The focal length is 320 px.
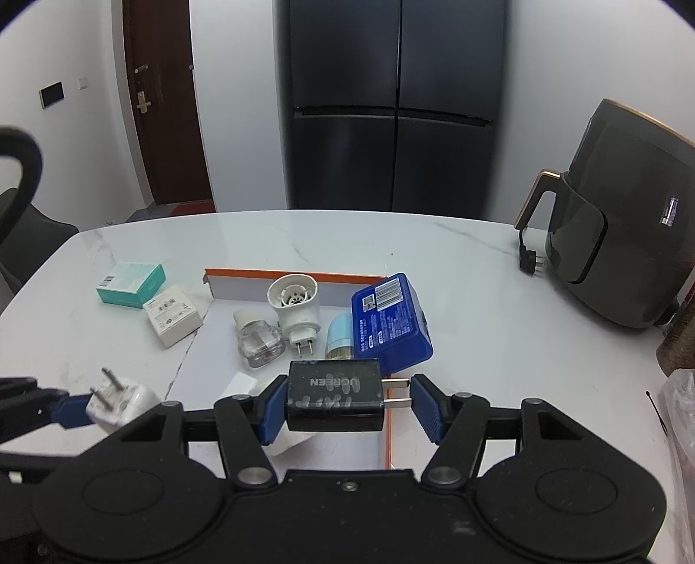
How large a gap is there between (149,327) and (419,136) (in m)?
1.164

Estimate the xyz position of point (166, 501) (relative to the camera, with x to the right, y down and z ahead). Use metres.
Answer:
(-0.033, 0.035, 0.043)

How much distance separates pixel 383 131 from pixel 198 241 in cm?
91.8

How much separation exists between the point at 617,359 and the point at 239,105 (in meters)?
1.362

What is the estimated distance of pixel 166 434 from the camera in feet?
0.227

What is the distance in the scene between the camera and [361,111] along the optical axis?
1092 mm

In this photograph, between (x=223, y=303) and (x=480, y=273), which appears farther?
(x=480, y=273)

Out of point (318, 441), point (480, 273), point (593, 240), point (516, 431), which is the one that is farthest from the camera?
point (480, 273)

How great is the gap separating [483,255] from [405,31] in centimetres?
98.3

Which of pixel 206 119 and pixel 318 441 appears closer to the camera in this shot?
pixel 318 441

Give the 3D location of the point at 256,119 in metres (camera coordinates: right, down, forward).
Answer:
(-0.366, -0.724, 1.082)

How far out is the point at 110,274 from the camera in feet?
1.329

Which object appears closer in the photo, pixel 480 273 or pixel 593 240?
pixel 593 240

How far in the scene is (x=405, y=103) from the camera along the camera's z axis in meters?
1.052

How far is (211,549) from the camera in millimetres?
36

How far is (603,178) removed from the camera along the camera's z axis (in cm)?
30.4

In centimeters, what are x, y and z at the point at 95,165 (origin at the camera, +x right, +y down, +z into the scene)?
(-171.3, -93.7, 152.9)

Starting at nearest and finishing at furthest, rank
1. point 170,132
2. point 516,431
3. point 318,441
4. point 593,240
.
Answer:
point 516,431 → point 318,441 → point 593,240 → point 170,132

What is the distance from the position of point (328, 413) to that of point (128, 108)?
2.658 m

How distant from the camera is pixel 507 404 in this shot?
0.292 m

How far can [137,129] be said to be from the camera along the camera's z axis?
1794 mm

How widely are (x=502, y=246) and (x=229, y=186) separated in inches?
46.19

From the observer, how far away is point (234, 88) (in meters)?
0.987
